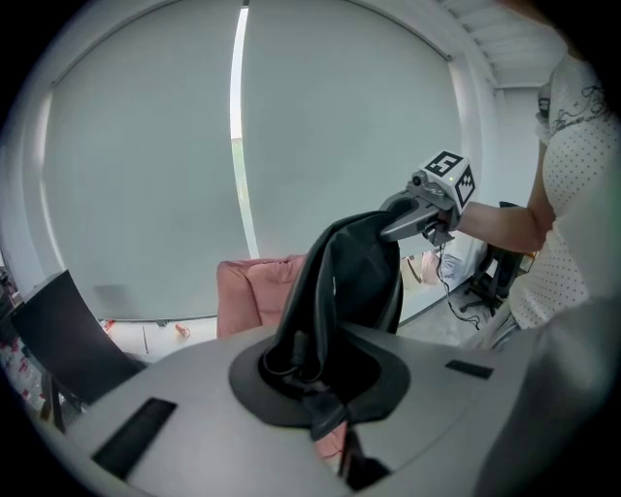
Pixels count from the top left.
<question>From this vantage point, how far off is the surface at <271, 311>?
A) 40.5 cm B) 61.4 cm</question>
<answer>B</answer>
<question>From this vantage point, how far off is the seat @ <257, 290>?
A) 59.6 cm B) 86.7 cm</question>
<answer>A</answer>
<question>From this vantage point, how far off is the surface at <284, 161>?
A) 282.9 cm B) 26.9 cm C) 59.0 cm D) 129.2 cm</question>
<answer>C</answer>
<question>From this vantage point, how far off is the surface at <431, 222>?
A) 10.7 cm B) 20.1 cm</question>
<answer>B</answer>
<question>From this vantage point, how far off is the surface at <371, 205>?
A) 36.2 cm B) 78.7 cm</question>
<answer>B</answer>
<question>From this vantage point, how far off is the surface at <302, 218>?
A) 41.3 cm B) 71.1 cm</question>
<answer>B</answer>
